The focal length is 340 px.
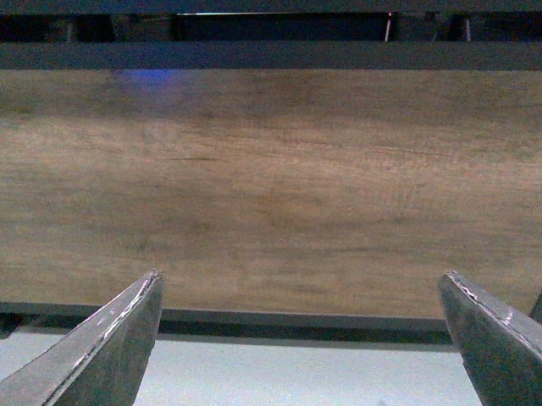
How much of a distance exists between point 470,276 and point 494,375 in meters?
0.481

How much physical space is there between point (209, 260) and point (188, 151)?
17.6 cm

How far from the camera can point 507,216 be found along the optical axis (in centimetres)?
44.3

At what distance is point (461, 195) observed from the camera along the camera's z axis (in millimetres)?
433

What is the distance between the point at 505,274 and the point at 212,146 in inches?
17.90

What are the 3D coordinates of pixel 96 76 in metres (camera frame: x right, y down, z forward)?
(-0.202, -0.151, 0.386)

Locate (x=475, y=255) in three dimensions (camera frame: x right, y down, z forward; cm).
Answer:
(29.1, 7.0, 47.6)

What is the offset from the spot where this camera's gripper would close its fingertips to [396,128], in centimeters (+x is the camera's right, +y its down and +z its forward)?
(14.0, -11.6, 29.5)

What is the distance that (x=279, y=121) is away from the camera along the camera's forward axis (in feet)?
1.309

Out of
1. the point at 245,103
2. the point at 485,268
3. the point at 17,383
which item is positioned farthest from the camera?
the point at 485,268

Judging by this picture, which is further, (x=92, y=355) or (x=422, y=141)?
(x=422, y=141)

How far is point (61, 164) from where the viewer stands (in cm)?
44.2

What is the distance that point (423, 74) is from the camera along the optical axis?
1.197ft

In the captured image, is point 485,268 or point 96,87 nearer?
point 96,87

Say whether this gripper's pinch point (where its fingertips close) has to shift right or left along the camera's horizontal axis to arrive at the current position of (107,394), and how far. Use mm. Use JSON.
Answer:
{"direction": "left", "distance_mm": 44}

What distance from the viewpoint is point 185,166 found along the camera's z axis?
0.435 m

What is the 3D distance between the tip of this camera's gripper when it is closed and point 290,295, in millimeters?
459

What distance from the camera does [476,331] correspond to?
8.4cm

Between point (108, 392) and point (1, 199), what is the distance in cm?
53.1

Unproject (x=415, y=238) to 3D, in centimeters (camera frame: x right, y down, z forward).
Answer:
(20.2, 4.5, 47.0)

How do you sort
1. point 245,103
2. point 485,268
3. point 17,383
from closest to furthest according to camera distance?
point 17,383
point 245,103
point 485,268

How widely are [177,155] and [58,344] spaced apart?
37.9 cm

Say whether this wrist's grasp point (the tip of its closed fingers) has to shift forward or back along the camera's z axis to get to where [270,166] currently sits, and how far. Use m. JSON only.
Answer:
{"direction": "forward", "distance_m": 0.327}

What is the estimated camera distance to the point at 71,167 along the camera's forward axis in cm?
44.4

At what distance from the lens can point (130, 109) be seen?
0.403 meters

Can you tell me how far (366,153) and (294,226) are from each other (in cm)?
13.8

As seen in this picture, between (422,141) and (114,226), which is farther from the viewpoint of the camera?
(114,226)
